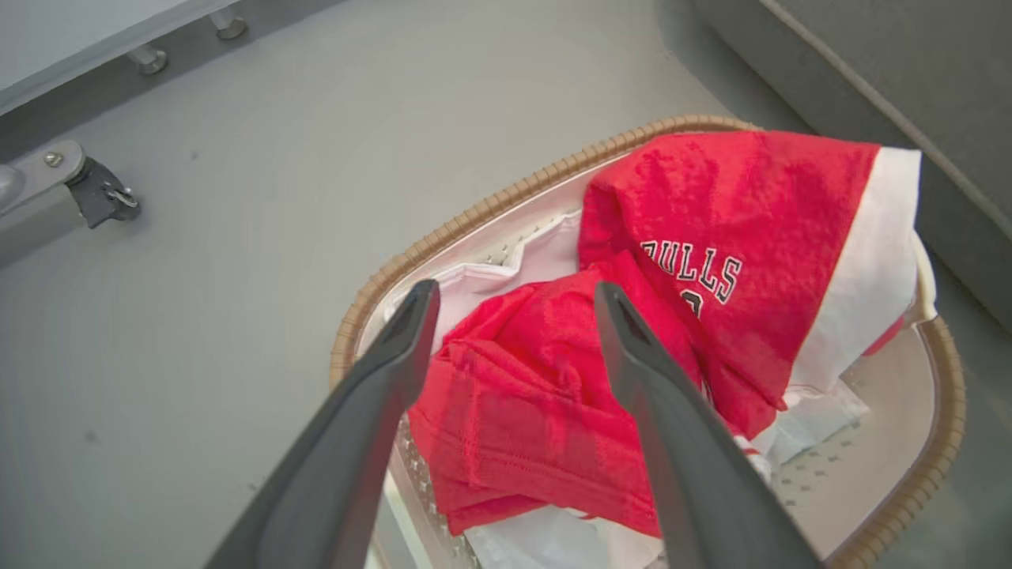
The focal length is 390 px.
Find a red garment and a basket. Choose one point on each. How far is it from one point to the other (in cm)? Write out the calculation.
Red garment: at (718, 212), depth ≈ 21.0 cm
Basket: at (855, 487), depth ≈ 18.6 cm
Gap in the image plane ≈ 15.6 cm
Depth gap = 21.0 - 18.6 = 2.4 cm
Total distance = sqrt(gap in the image plane^2 + depth gap^2) = sqrt(15.6^2 + 2.4^2) = 15.8 cm
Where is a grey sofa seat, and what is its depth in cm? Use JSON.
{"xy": [890, 69], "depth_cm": 26.5}
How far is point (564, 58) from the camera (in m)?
0.441
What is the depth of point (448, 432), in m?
0.196
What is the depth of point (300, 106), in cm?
42.5
